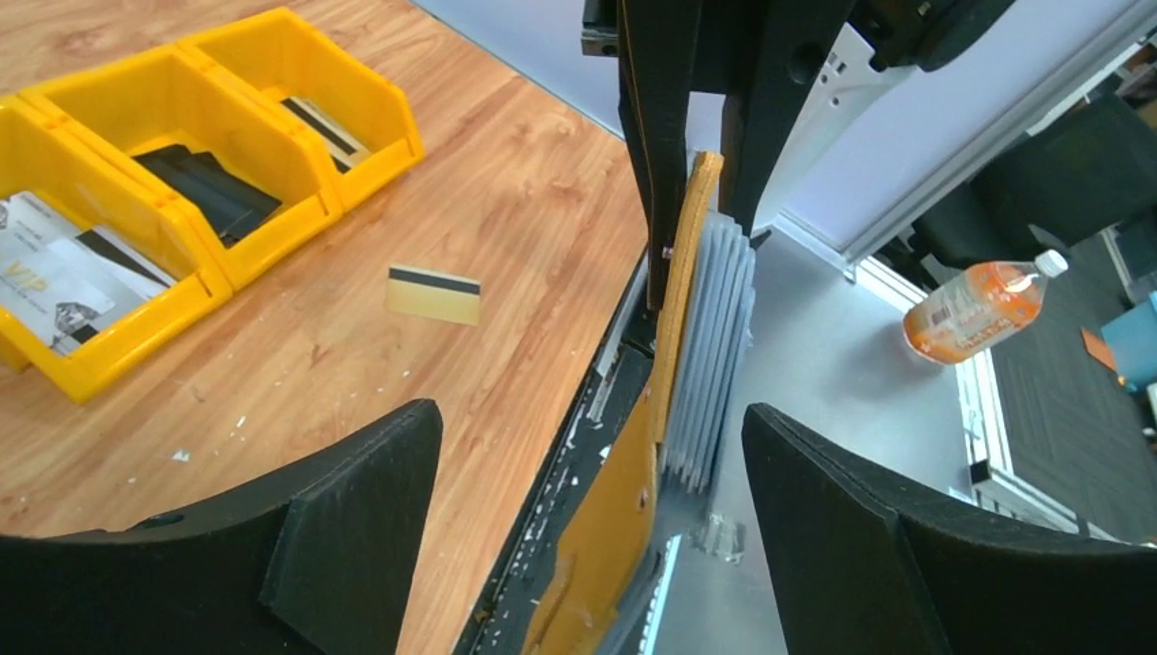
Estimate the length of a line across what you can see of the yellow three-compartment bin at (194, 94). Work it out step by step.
Physical size ~ 19.0 cm
Opposite edges: (90, 71), (243, 285)
Size in pixels = sqrt((243 - 90)**2 + (285 - 71)**2) = 263 px
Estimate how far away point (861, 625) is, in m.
0.08
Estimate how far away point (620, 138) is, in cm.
85.7
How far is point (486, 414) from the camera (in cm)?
50.6
